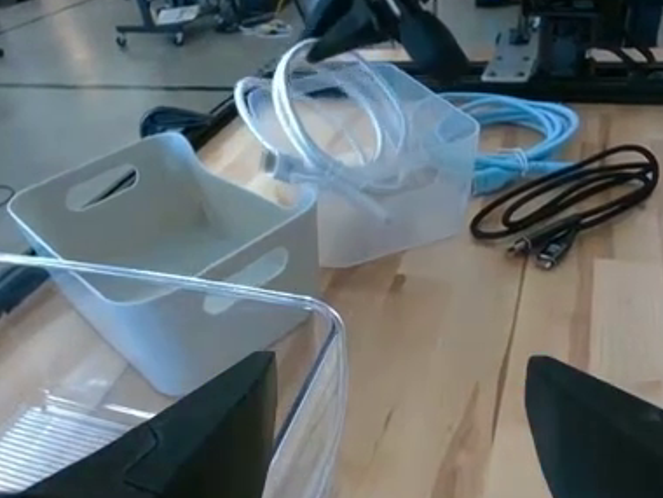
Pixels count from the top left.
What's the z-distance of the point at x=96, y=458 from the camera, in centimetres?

6.6

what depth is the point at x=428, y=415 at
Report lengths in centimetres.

29.7

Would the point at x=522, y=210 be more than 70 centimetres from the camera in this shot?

no

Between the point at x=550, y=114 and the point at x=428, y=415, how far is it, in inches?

14.1

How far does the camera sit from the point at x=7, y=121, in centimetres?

360.6

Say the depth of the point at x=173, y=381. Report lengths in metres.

0.321

